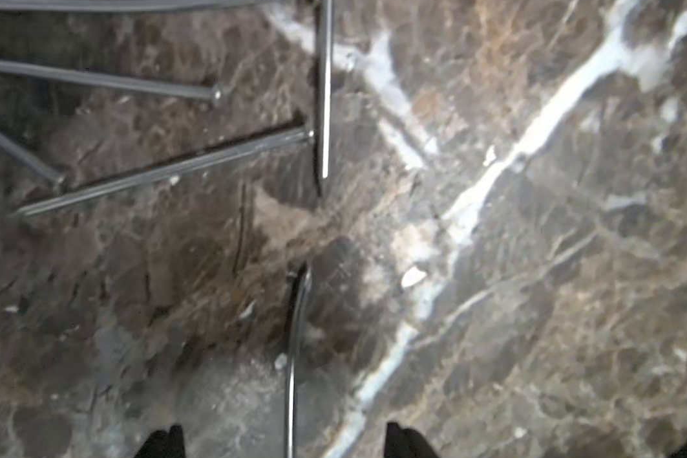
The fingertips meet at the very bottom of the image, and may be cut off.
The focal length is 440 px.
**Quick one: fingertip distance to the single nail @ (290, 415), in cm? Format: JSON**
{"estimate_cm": 2.4}

